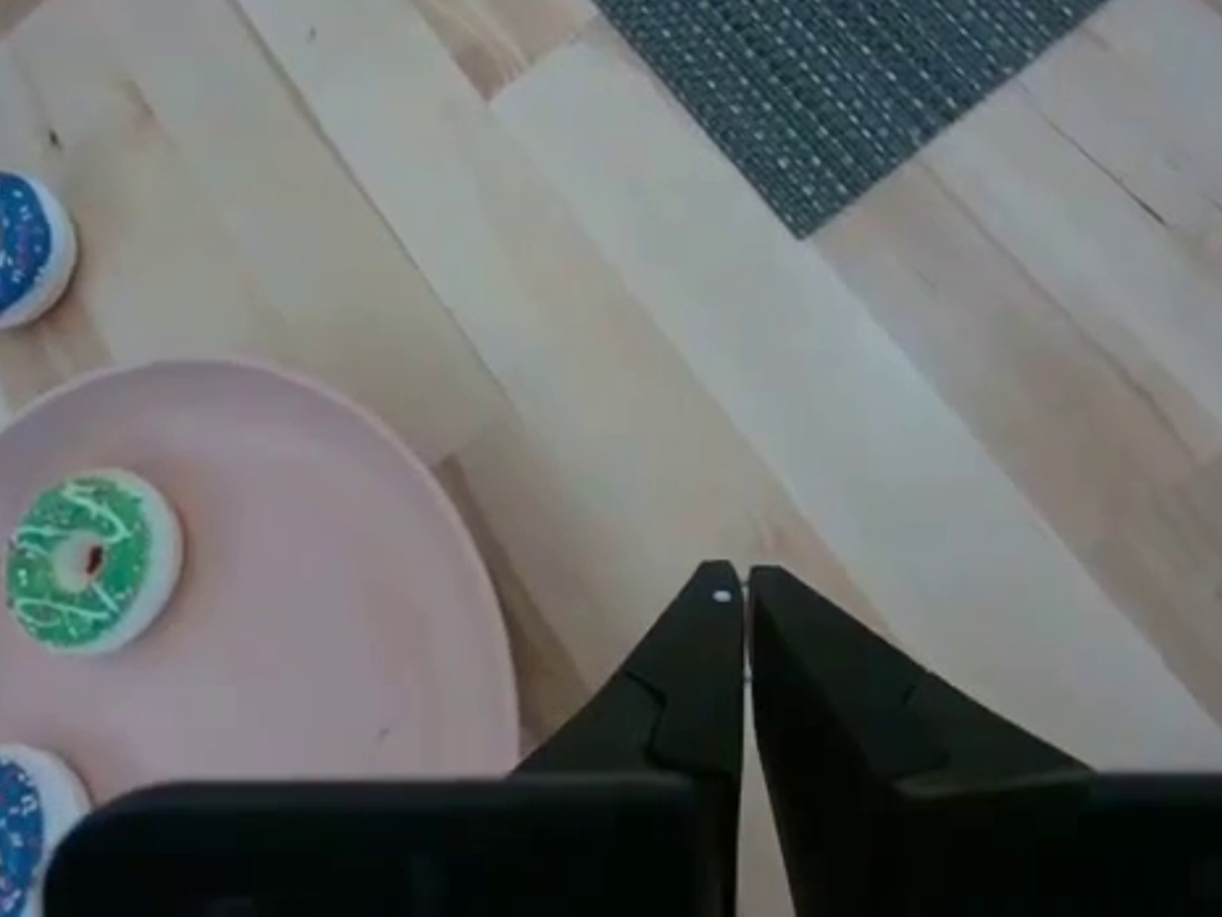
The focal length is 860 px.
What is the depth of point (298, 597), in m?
0.234
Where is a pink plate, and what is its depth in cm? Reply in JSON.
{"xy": [316, 668], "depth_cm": 23.0}
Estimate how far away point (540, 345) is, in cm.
23.4
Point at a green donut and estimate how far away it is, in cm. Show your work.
Pixel: (93, 547)
Edge pixels: (91, 474), (91, 650)
Apparent size = 650 - 474 = 176 px
Physical size ≈ 4.8 cm
Distance from the camera = focal length × physical size / apparent size = 860 × 4.8 / 176 = 23.5 cm
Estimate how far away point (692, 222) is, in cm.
23.1
